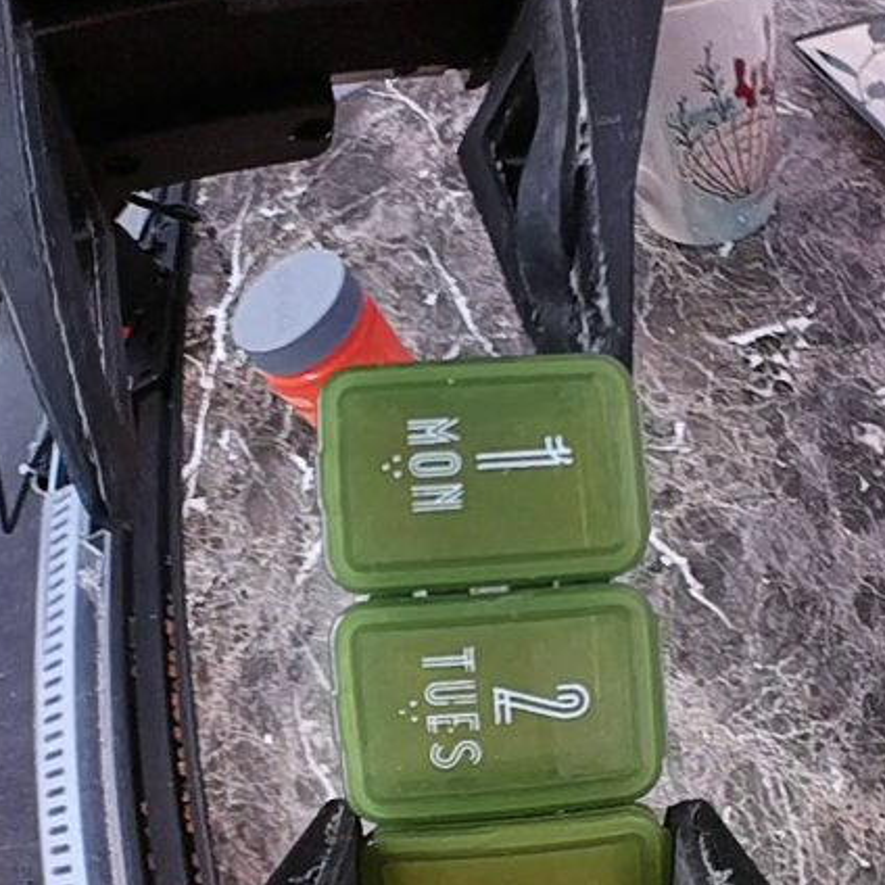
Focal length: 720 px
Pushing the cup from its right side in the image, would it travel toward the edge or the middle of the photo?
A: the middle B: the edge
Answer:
A
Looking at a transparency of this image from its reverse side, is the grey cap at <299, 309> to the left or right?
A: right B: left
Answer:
A
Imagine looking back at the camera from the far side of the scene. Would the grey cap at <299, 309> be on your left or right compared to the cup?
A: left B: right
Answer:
B
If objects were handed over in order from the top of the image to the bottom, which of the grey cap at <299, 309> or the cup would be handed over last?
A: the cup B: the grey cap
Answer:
B
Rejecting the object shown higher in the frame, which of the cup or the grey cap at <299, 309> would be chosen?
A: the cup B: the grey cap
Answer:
B
